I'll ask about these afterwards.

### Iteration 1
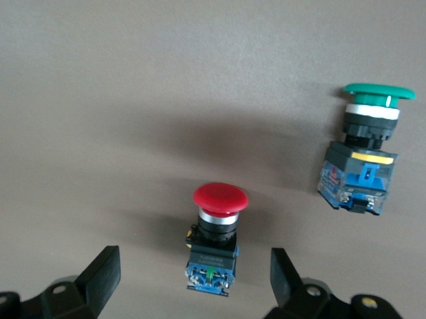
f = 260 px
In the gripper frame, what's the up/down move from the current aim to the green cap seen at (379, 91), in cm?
10.1 cm up in the tool frame.


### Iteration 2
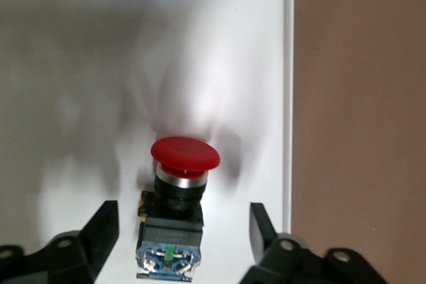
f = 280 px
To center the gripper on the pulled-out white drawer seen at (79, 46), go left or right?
left

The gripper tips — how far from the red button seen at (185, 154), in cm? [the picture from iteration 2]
4.0 cm, roughly.

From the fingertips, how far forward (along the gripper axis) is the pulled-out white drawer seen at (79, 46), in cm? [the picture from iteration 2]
I'd say 0.9 cm.

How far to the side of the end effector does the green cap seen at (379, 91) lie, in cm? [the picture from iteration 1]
10.4 cm right.

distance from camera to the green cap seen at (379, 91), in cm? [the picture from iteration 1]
It's roughly 14.4 cm from the lens.

